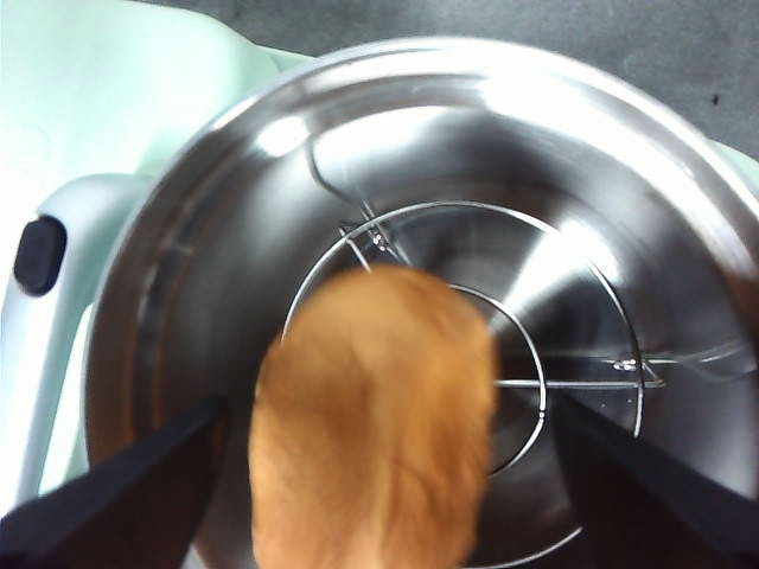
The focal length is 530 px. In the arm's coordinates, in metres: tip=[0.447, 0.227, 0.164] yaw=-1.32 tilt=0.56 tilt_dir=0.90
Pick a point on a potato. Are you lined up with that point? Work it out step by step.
Potato: pixel (369, 421)
Going straight down, the gripper lands at: (393, 411)
Error right in the image ≈ 0.000 m
Error up in the image ≈ 0.000 m
Image right, in the arm's axes = (cos(yaw), sin(yaw)) = (cos(-1.32), sin(-1.32)) = (0.248, -0.969)
Image up, in the arm's axes = (-sin(yaw), cos(yaw)) = (0.969, 0.248)
Move = error right * image right + error up * image up = 0.000 * (0.248, -0.969) + 0.000 * (0.969, 0.248) = (0.000, 0.000) m
Target = tip + move = (0.447, 0.227) + (0.000, 0.000) = (0.447, 0.227) m
Distance to move = sqrt(0.000^2 + 0.000^2) = 0.000 m
Lined up (within 0.02 m)? 0.000 < 0.02, so yes
